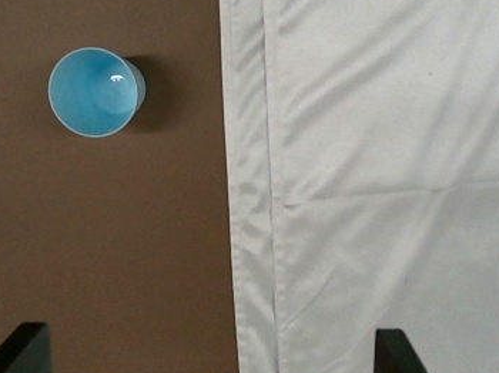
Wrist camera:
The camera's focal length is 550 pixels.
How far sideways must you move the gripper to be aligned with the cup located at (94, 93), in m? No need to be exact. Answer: Should be 0.14m to the left.
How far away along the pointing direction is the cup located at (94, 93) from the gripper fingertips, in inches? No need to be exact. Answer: Approx. 15in.
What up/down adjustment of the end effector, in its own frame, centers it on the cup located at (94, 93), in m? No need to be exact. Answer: You'd move 0.08m up.
